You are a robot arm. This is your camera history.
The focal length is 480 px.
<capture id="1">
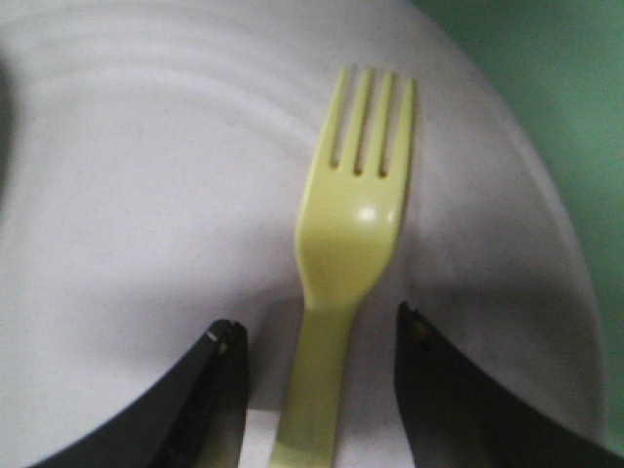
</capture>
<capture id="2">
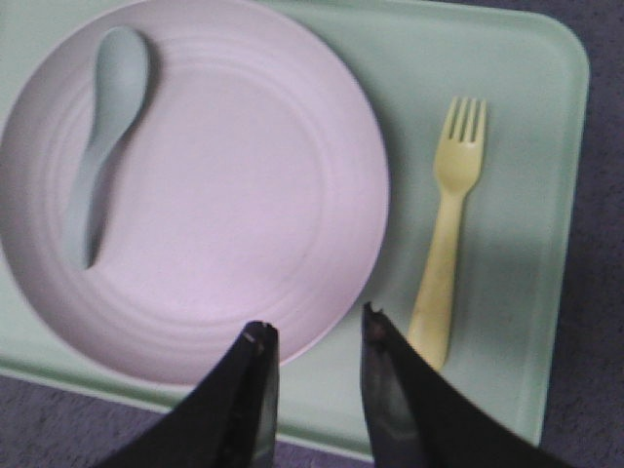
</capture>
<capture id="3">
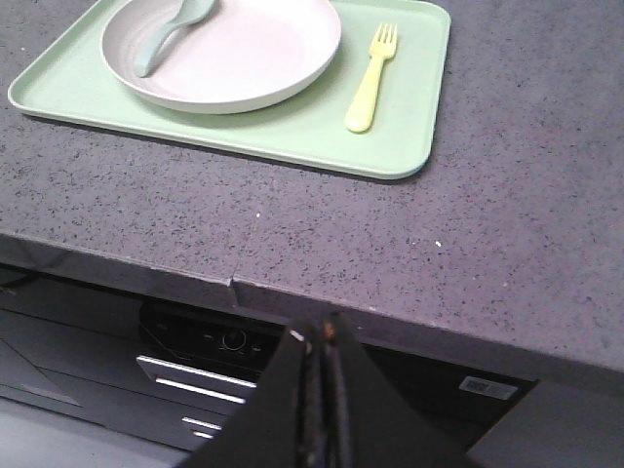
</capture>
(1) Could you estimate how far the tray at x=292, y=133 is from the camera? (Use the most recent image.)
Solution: 40.8 cm.
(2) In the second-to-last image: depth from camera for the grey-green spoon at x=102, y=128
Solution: 28.8 cm.
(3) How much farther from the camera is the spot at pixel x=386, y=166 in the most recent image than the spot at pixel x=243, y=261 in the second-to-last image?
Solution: 9.9 cm.
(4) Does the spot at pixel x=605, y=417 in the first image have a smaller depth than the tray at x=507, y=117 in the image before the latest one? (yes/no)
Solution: Yes.
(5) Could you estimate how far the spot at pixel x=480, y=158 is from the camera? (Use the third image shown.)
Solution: 38.9 cm.
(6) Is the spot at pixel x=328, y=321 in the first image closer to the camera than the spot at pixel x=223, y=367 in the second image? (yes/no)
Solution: No.
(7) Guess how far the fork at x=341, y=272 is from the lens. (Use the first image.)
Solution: 11.8 cm.
